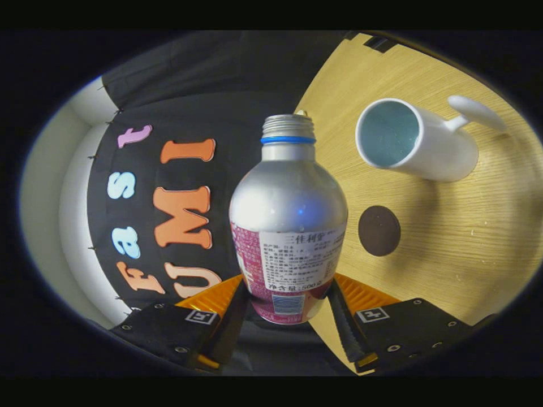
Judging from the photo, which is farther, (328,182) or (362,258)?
(362,258)

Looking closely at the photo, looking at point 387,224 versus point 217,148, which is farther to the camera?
point 217,148

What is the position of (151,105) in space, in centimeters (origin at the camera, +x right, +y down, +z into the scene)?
(-50.2, -46.7, 53.6)

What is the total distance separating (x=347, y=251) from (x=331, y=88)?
1.138 ft

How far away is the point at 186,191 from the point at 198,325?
2.004 ft

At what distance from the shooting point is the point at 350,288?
10.0cm

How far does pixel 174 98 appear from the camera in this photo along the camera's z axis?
0.538 m

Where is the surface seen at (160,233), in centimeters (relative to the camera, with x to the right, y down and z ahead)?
(-42.0, 12.5, 60.1)

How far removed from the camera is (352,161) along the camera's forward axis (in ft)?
0.836

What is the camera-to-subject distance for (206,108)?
0.568 m

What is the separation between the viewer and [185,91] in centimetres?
53.5

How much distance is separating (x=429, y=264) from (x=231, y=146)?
2.106 ft

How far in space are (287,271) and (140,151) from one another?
0.742m

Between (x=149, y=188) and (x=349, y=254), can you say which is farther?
(x=149, y=188)

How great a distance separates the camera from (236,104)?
0.582m

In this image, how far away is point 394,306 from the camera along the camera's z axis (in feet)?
0.209

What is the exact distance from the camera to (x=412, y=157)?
8.1cm
